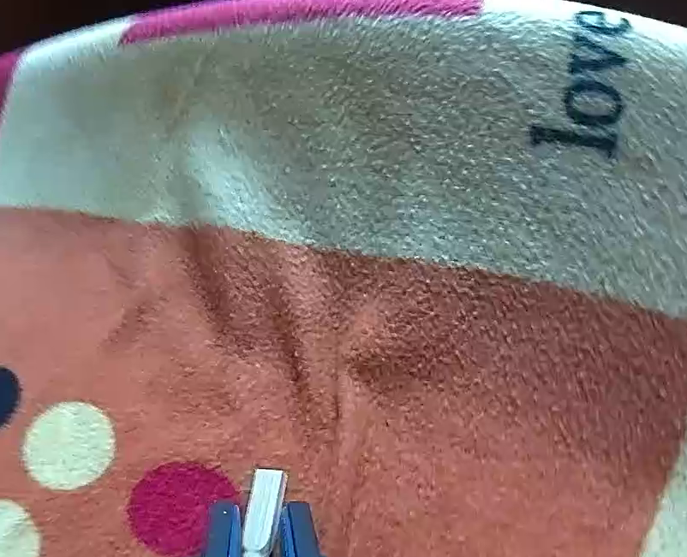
* **depth of the spot at pixel [93, 518]:** 0.130 m
* **the spot at pixel [216, 359] z-depth:** 0.156 m
* **depth to the spot at pixel [492, 217]:** 0.145 m
